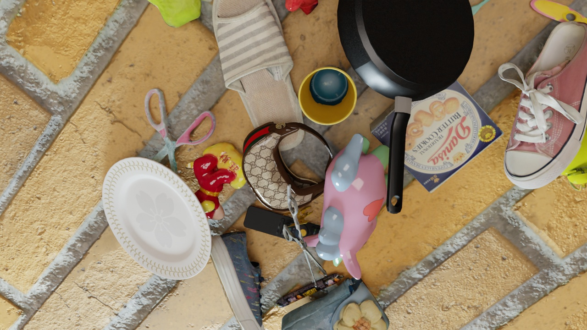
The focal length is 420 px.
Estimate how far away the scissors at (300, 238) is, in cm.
67.0
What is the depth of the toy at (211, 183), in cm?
72.0
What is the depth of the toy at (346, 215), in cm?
65.0
